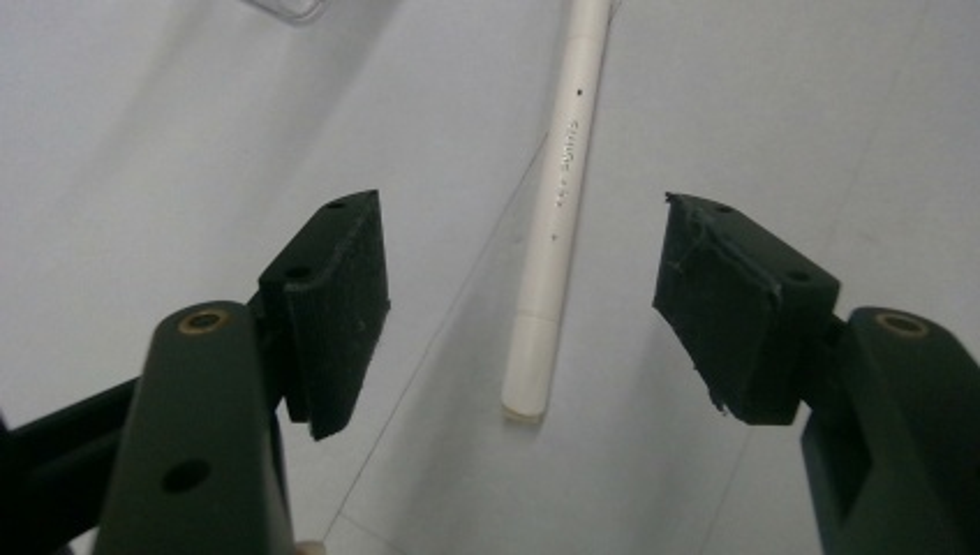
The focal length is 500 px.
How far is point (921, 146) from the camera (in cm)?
15.6
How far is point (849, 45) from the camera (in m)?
0.166
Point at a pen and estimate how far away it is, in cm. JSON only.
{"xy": [560, 197], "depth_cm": 14.6}
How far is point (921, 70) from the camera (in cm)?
16.2
